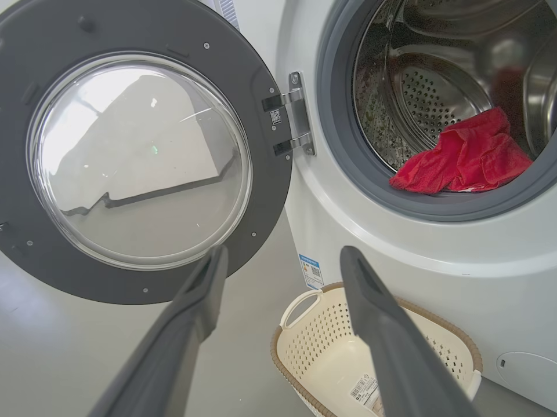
Operator: What is the distance between the camera and pixel (288, 122)?
Robot: 0.460 m
Operator: How far away from the viewer does pixel (516, 204) sit?
Robot: 0.309 m
Operator: Estimate the distance that separates pixel (64, 101) and pixel (198, 284).
Robot: 0.365 m
Operator: Straight-line distance, pixel (516, 204) to pixel (102, 136)?
Robot: 0.494 m
Operator: hey which is further back, pixel (524, 87) or pixel (467, 212)
Robot: pixel (524, 87)
Operator: Out of pixel (198, 284) and pixel (102, 136), which one is the farther away?
Robot: pixel (102, 136)
Operator: How far back from the lens is pixel (64, 101)?
Robot: 0.322 m
Operator: Next, the distance between pixel (288, 122) and pixel (524, 87).
Robot: 0.437 m
